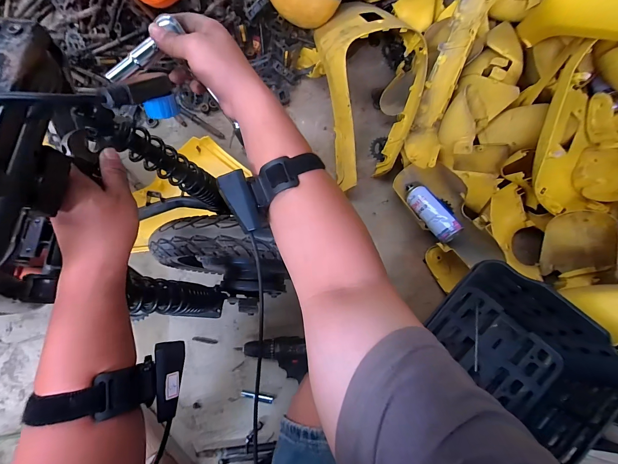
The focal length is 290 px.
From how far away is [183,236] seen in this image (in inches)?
16.70

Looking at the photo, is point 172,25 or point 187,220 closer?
point 172,25

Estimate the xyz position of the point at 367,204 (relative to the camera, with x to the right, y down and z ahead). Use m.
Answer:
(0.171, -0.082, 0.868)

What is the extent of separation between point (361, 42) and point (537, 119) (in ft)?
1.989

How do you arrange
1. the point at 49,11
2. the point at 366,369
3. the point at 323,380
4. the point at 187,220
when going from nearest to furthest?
the point at 366,369, the point at 323,380, the point at 187,220, the point at 49,11

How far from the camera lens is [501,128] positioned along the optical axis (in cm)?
85.3

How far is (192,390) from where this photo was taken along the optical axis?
2.380ft

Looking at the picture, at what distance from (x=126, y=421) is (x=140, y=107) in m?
0.911

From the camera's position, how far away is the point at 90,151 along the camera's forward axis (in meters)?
0.317

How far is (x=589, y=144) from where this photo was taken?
31.24 inches

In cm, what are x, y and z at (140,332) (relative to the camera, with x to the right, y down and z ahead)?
(-44.8, 26.6, 76.5)

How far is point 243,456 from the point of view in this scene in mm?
682

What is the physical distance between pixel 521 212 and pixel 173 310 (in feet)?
2.932

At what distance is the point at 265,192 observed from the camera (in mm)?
318

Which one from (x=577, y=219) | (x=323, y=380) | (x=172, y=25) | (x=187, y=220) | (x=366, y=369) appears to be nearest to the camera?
(x=366, y=369)

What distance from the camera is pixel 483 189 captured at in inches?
30.09

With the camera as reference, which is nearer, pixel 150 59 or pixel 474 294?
pixel 150 59

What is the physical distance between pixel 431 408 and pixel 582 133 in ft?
3.231

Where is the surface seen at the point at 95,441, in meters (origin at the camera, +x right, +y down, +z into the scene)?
(-0.172, 0.168, 0.233)

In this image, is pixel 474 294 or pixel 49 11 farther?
pixel 49 11

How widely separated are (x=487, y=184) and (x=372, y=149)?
0.329 meters

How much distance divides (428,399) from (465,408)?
0.027 meters

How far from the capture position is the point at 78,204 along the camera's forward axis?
26.6 cm
